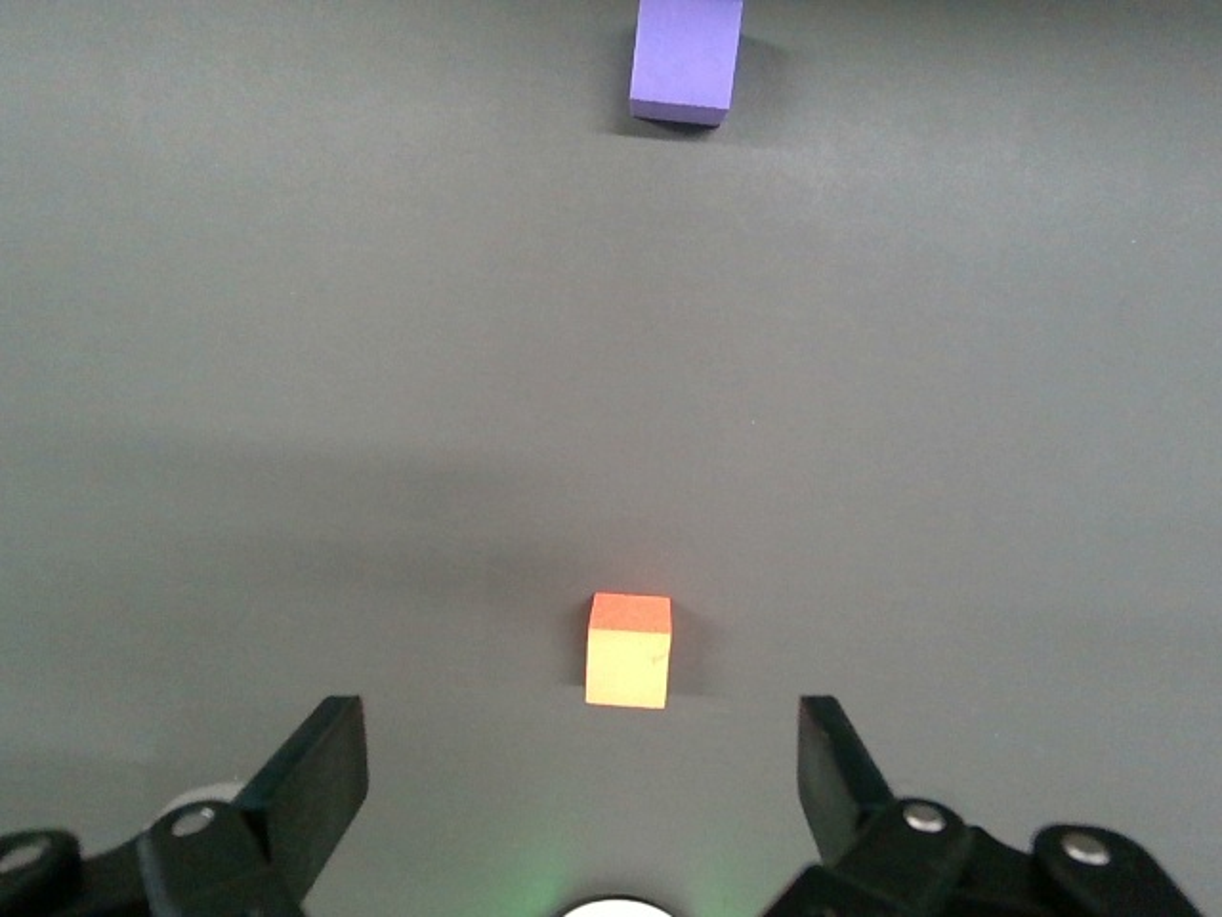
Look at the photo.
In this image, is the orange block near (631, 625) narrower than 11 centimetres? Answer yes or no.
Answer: Yes
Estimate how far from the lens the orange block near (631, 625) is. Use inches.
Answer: ~21.6 inches
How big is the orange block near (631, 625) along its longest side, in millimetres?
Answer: ~84 millimetres
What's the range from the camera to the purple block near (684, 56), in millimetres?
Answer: ~437 millimetres
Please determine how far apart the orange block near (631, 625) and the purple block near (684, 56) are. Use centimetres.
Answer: ~38.1 centimetres
